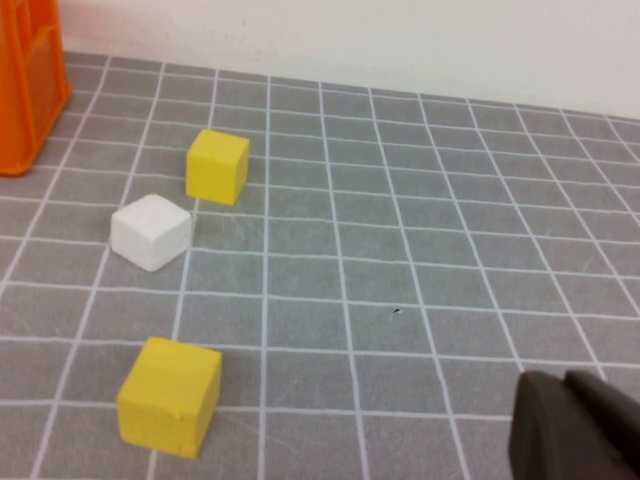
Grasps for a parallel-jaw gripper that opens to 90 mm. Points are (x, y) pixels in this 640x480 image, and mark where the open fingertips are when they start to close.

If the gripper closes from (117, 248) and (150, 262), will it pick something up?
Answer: No

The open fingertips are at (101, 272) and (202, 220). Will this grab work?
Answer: Yes

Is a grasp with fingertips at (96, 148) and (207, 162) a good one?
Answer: No

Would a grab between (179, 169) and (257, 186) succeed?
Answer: Yes

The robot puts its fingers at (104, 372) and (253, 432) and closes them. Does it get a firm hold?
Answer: Yes

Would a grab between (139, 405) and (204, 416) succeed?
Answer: No

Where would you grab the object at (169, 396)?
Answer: [[113, 396], [231, 423]]

